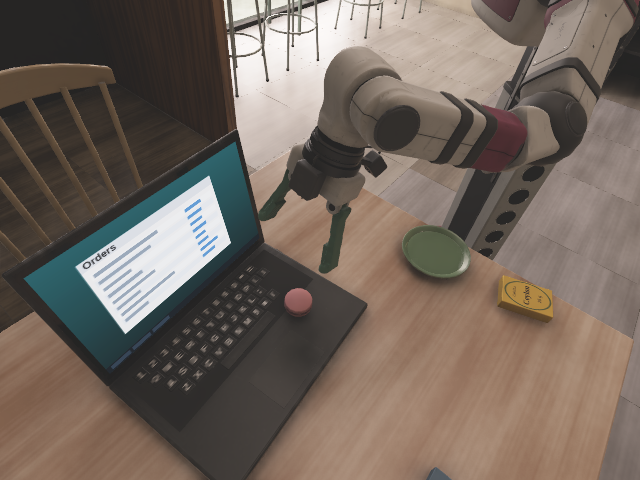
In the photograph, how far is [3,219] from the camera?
5.590 ft

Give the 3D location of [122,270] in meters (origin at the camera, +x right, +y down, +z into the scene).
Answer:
(-0.243, 0.038, 0.472)

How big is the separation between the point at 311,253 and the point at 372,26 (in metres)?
3.52

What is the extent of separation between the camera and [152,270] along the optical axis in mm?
510

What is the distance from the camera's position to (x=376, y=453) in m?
0.50

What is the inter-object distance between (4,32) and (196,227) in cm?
231.4

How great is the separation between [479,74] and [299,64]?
142.8cm

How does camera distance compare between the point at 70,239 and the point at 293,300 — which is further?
the point at 293,300

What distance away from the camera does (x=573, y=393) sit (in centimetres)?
57.3

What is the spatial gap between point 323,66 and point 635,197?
2201mm

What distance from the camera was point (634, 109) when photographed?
2832 millimetres

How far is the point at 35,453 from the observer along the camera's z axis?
473 mm

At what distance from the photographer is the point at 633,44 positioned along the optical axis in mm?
2826

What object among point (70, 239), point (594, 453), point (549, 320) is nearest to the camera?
point (70, 239)

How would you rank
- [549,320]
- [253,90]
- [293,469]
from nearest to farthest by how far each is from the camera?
[293,469] < [549,320] < [253,90]

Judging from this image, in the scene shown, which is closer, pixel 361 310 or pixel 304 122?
pixel 361 310

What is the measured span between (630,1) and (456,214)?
0.83m

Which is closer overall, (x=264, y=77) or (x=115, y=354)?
(x=115, y=354)

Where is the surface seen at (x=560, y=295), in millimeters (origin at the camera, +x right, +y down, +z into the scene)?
(1033, 238, 1644)

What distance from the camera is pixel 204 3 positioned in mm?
1607

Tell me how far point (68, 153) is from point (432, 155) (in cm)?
223.8

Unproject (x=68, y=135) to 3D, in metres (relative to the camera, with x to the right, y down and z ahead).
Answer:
(-1.406, -0.584, 2.140)

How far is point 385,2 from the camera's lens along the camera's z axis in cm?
404.1
